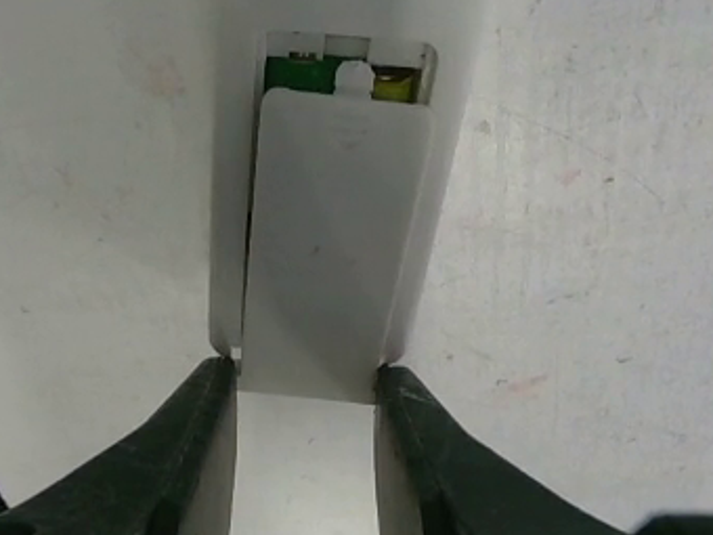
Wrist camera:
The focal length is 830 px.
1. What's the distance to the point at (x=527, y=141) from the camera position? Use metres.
Close to 0.143 m.
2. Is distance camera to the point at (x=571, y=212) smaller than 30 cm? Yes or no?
yes
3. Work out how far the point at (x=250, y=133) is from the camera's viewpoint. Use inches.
Somewhere near 4.6 in.
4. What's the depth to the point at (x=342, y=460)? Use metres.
It's roughly 0.196 m from the lens.
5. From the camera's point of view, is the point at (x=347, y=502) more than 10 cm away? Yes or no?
yes
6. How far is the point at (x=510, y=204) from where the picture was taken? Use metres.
Around 0.151 m.
